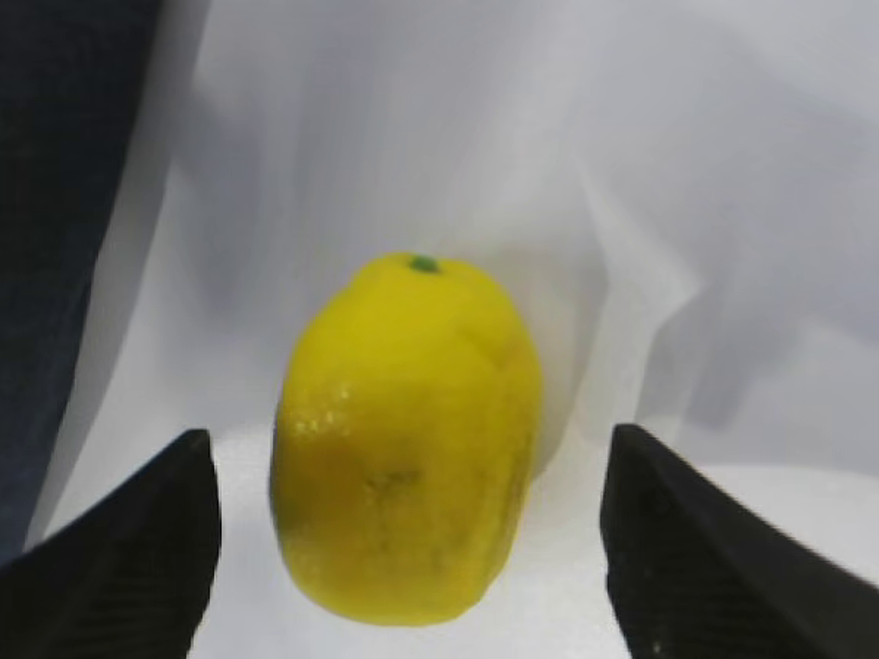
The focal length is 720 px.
Question: What's the depth to the lemon at column 408, row 439? A rough figure will do. Reply in plain English.
Answer: The camera sees the lemon at column 408, row 439 at a depth of 11 cm.

